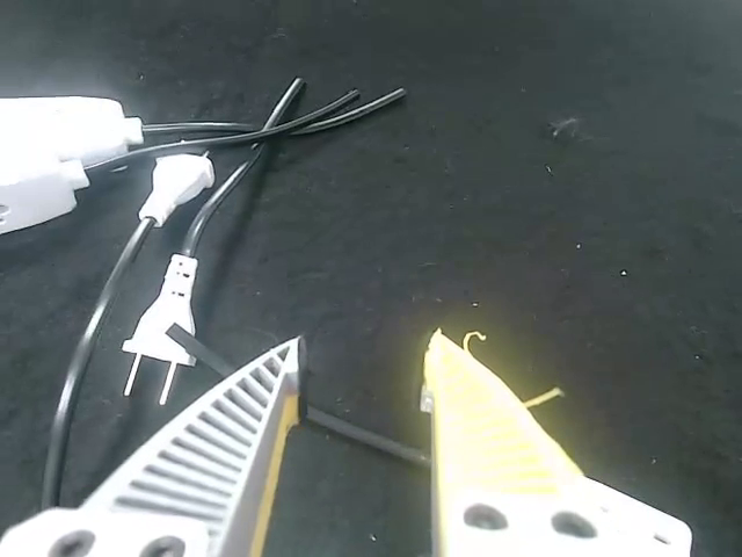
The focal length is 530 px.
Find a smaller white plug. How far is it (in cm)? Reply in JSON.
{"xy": [175, 185], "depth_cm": 21.3}
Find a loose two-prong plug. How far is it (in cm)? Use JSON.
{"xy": [162, 335], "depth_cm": 18.2}
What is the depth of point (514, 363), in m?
0.210
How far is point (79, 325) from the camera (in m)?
0.194
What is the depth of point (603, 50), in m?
0.316
